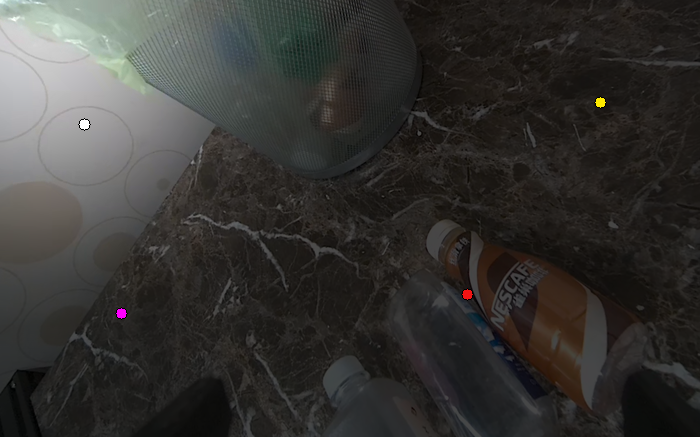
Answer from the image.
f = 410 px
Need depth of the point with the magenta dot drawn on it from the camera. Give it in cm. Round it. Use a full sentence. The estimated depth of the point with the magenta dot drawn on it from the camera is 60 cm.
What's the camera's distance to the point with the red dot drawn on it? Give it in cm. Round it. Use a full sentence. The point with the red dot drawn on it lies at roughly 32 cm from the camera.
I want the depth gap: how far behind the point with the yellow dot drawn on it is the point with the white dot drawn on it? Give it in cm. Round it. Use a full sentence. The additional distance from the camera to the point with the white dot drawn on it, beyond the point with the yellow dot drawn on it, is 31 cm.
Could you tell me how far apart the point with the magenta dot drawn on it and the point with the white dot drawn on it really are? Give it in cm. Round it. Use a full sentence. The Euclidean distance from the point with the magenta dot drawn on it to the point with the white dot drawn on it measures 24 cm.
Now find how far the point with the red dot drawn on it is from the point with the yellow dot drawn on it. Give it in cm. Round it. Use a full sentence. From the point with the yellow dot drawn on it to the point with the red dot drawn on it it is 19 cm.
